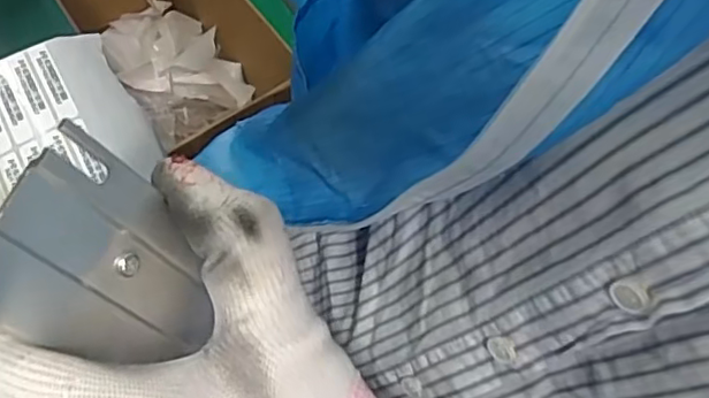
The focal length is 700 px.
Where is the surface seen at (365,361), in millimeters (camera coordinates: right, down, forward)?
(2, 84, 392)

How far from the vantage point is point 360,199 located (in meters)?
0.37

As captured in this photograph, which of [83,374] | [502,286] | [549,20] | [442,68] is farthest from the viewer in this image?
[502,286]

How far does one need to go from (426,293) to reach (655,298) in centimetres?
11.6

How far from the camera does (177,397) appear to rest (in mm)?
161

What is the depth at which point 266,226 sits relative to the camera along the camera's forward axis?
18.6cm

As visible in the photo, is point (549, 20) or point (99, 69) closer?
point (549, 20)

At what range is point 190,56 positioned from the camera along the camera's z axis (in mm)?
1033

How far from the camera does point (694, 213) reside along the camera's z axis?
0.749 feet

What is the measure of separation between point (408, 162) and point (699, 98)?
124mm

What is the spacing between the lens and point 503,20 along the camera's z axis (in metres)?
0.25

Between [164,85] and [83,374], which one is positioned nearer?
[83,374]

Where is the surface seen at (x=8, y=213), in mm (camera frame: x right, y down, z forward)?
(-81, 4, 152)

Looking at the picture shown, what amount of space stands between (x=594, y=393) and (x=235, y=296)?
17.0 centimetres

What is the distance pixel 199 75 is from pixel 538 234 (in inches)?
31.88

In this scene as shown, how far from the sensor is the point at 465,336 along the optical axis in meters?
0.33

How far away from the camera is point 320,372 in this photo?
183 mm

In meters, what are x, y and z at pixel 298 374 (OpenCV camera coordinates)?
(-0.015, 0.042, 0.179)

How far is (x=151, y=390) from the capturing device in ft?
0.53

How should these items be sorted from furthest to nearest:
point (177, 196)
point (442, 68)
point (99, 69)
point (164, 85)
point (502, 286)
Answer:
point (164, 85) → point (99, 69) → point (502, 286) → point (442, 68) → point (177, 196)

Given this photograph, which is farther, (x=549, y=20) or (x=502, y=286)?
(x=502, y=286)

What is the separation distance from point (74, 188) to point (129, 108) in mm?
180

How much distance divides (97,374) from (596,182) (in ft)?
0.57
